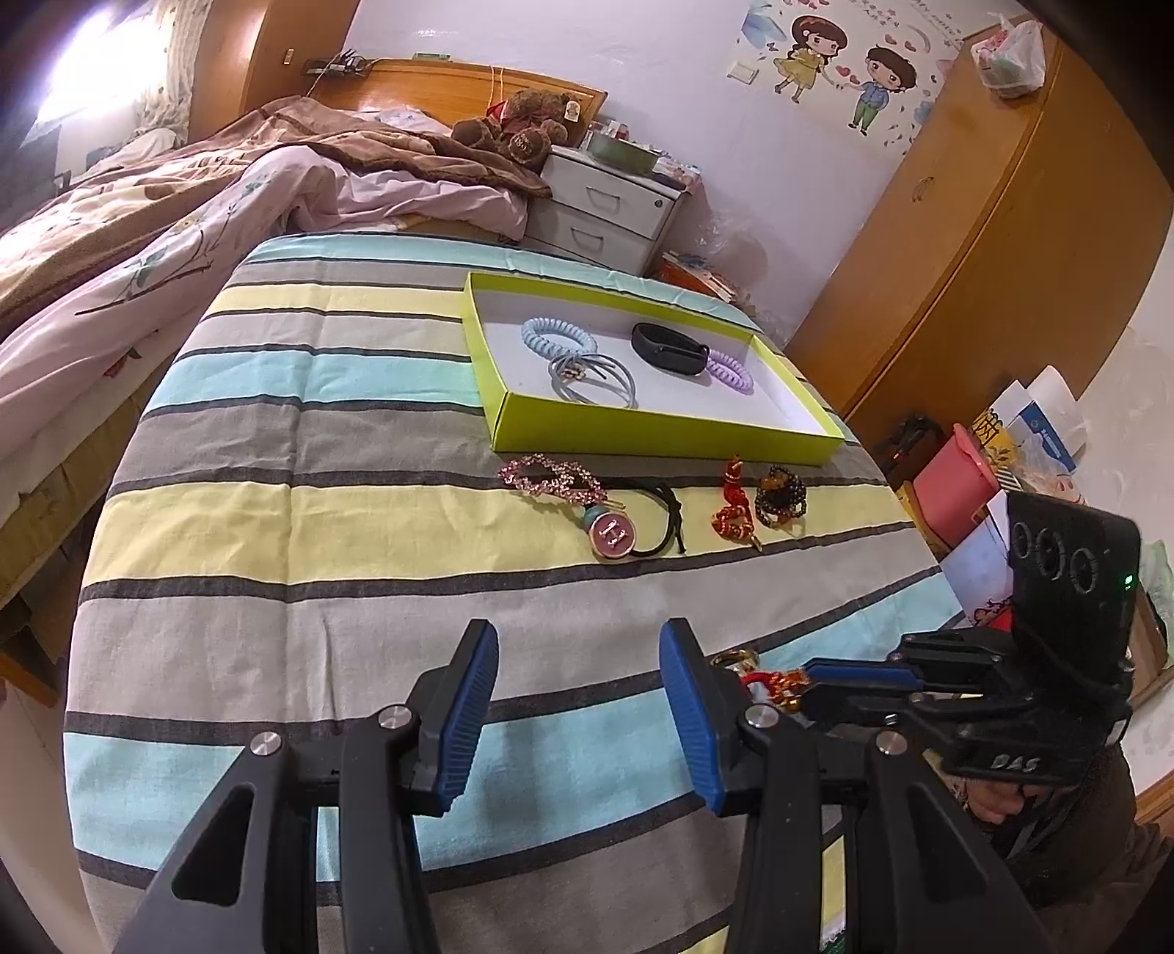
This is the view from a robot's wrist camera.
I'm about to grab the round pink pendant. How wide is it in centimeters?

2.0 centimeters

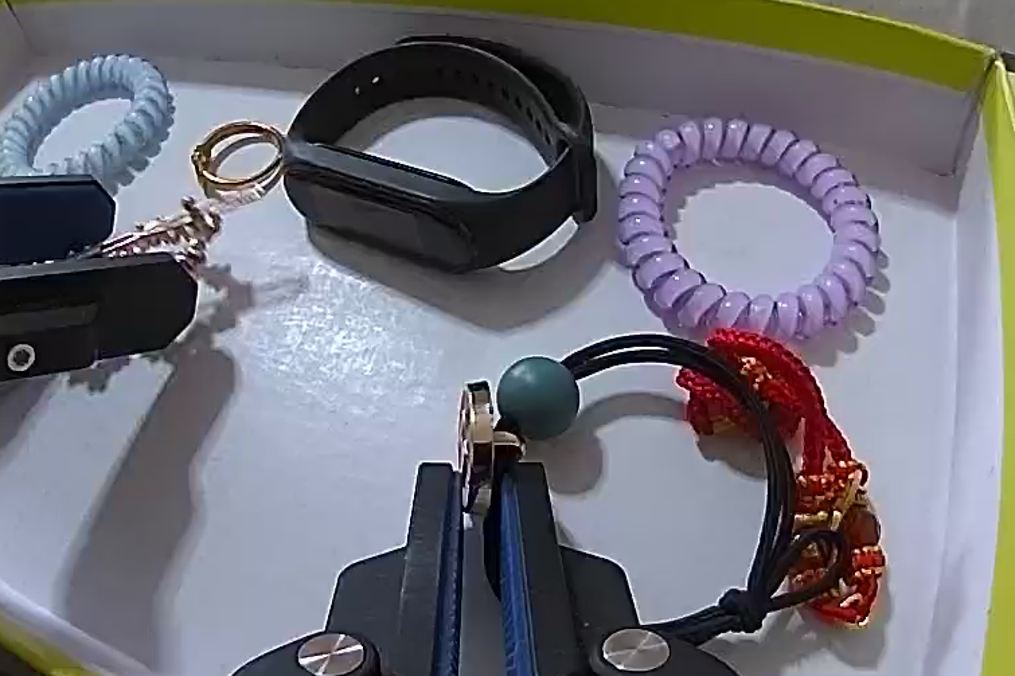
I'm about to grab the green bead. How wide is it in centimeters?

1.3 centimeters

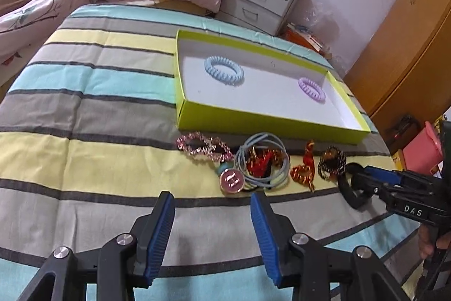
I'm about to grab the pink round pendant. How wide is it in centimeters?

2.0 centimeters

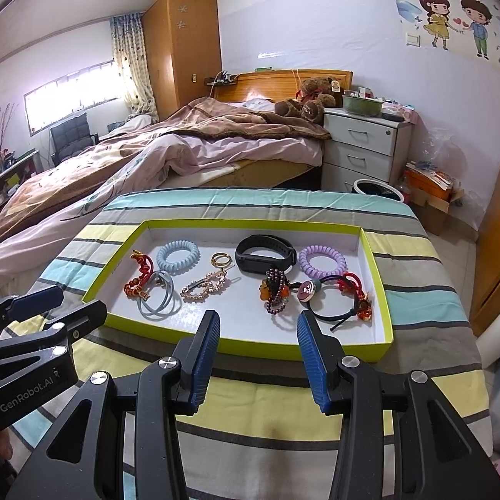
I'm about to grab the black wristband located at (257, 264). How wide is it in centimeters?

6.5 centimeters

